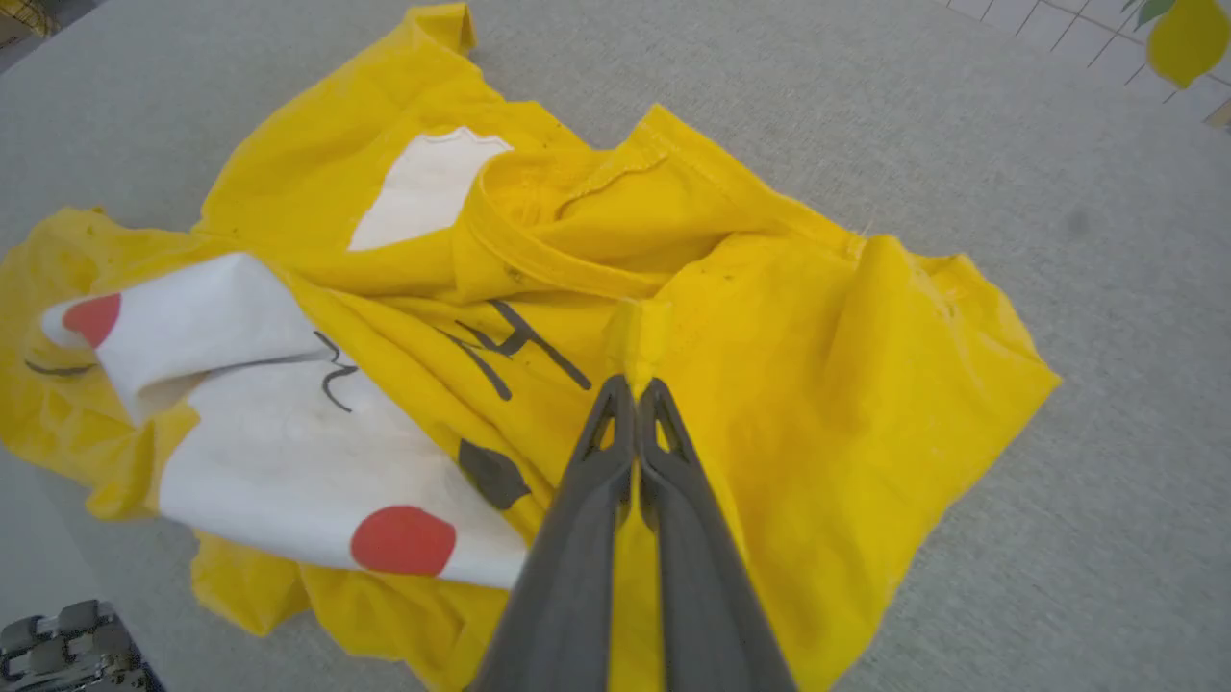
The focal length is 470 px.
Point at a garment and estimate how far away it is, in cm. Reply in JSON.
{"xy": [455, 258], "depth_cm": 15.0}
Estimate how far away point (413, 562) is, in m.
0.107
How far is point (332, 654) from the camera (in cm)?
14.0
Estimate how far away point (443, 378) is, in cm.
14.1
